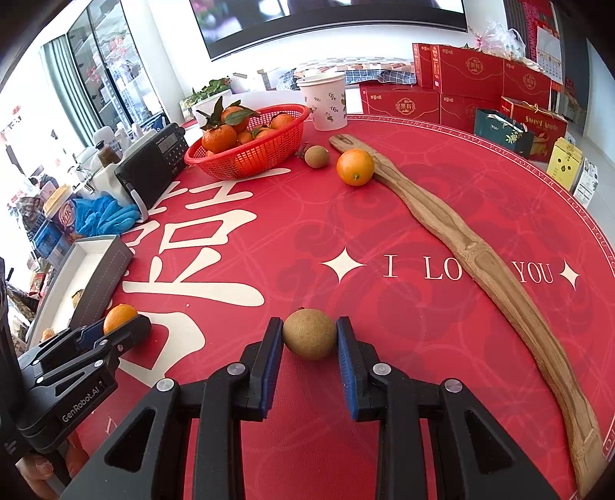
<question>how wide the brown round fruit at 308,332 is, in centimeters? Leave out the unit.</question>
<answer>2.6</answer>
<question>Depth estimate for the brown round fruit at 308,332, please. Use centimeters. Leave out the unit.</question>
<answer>10.4</answer>
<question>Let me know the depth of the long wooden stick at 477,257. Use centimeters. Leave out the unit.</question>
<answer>12.7</answer>
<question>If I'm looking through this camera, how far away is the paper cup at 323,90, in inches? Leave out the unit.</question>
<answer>10.2</answer>
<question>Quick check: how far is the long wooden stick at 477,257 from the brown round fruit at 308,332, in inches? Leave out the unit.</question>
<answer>4.6</answer>
